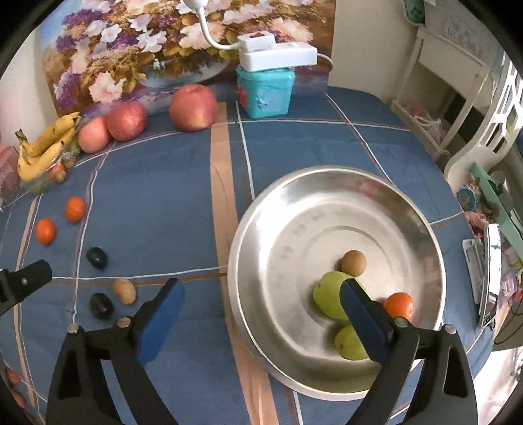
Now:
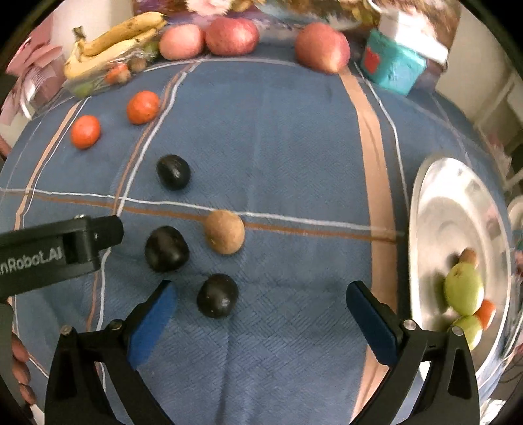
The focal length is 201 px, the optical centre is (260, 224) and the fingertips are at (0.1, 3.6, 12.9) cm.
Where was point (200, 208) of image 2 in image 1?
[113, 278]
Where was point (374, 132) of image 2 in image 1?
[225, 180]
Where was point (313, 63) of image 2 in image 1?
[185, 128]
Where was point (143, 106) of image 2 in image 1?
[74, 210]
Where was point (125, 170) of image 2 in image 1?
[74, 258]
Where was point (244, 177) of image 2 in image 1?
[136, 252]
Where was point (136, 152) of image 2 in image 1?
[78, 244]
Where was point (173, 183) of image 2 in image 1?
[97, 265]
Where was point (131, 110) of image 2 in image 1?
[68, 213]
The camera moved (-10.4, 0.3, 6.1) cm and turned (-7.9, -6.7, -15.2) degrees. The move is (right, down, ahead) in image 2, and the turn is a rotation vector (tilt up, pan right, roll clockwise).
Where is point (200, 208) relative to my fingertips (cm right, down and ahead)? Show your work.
Same point in image 1: (113, 278)
Lens distortion: too large to triangulate
Estimated depth ≈ 13.1 cm
Right of the camera ≈ -4.1 cm
Down from the camera ≈ -1.1 cm
Offset = (right, down, depth) − fingertips = (-4.1, -1.1, 13.1) − (0.1, 3.6, 12.9) = (-4.2, -4.7, 0.2) cm
Between the fingers? no
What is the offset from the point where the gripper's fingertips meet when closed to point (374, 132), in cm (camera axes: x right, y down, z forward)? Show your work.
Same point in image 1: (225, 180)
Lens distortion: too large to triangulate
Estimated depth ≈ 15.6 cm
Right of the camera ≈ 11.0 cm
Down from the camera ≈ -8.9 cm
Offset = (right, down, depth) − fingertips = (11.0, -8.9, 15.6) − (0.1, 3.6, 12.9) = (10.9, -12.5, 2.7) cm
Between the fingers? no
